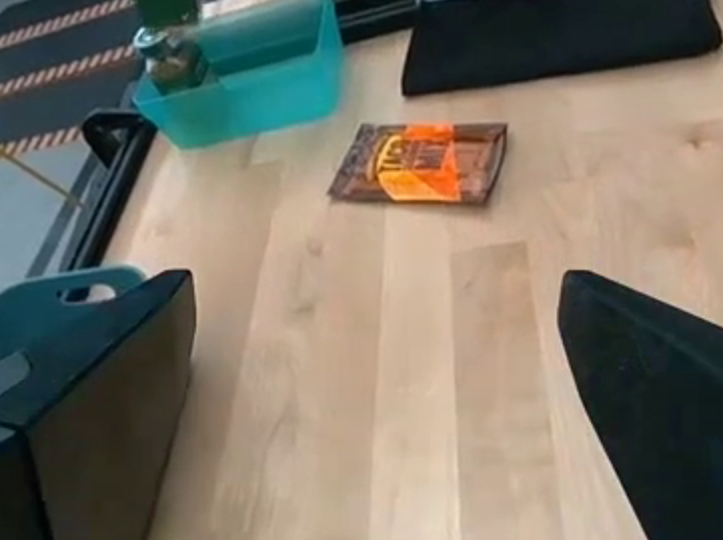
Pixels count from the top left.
**Question:** how far left-right is the orange-and-dark packet located at (427,161) relative to the hand
**Answer:** right: 7cm

**Question:** Along the approach direction, how far is the orange-and-dark packet located at (427,161) past the fingertips?
**Answer:** 36cm

